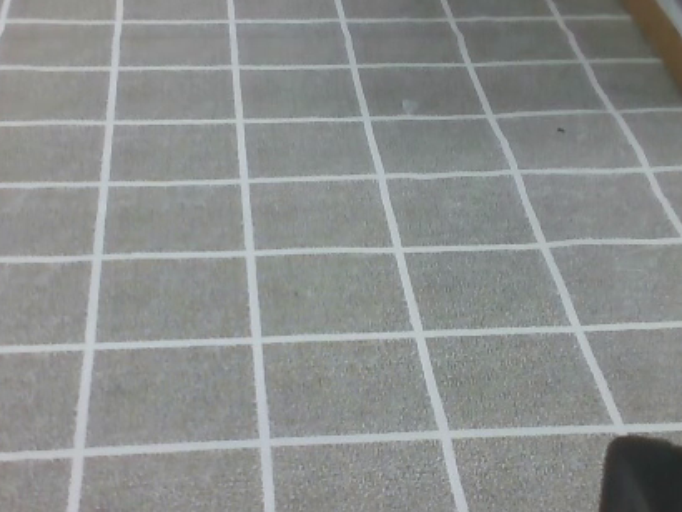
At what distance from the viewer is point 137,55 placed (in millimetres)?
417

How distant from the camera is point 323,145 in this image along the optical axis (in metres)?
0.377

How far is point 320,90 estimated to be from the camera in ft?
1.329

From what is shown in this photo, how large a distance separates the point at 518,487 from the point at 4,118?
0.235 m

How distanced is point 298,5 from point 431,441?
25.2cm

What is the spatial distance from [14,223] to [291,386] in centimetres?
11.6

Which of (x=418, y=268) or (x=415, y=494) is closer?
(x=415, y=494)

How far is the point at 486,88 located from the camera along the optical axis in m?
0.413

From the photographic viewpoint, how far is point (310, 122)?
1.272ft

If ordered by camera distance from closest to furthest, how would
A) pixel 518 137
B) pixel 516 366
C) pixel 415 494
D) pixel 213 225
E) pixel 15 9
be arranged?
pixel 415 494, pixel 516 366, pixel 213 225, pixel 518 137, pixel 15 9

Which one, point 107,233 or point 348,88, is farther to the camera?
point 348,88

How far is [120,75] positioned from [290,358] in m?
0.169

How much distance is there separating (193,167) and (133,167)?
2.1 centimetres

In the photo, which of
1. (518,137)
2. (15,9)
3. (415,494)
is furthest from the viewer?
(15,9)

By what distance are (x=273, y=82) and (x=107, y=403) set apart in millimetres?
177

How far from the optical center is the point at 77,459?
0.851 feet

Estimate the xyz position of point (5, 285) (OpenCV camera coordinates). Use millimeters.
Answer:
(-103, 9, 309)

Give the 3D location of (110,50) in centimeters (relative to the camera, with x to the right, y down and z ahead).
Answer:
(-9.5, -8.5, 42.0)

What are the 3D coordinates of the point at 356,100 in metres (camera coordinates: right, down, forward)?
(0.006, -0.061, 0.401)

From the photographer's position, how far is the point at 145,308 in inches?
11.99

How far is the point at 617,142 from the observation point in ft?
1.274

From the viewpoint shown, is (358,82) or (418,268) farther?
(358,82)

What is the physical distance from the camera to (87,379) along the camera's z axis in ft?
0.922
